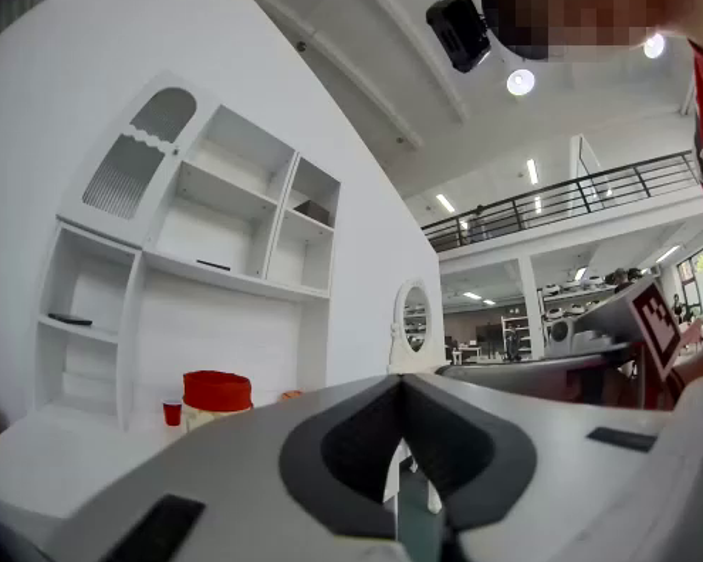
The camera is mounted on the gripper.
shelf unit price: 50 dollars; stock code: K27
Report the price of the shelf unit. The shelf unit's price is 50 dollars.
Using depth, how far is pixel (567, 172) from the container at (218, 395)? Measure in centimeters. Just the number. 574.8
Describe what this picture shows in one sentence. A wide-angle view past dark gripper jaws shows a white desk with shelves against a white wall, holding a red cup and a red-topped container, with a large open room and a railed upper level beyond.
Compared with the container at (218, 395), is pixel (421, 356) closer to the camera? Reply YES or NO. NO.
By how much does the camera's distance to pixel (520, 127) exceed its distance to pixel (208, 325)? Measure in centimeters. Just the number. 178.8
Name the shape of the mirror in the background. The mirror is oval.
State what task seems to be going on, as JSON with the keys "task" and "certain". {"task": "unclear; the gripper is near a white desk with shelves and does not appear to be holding anything", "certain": false}
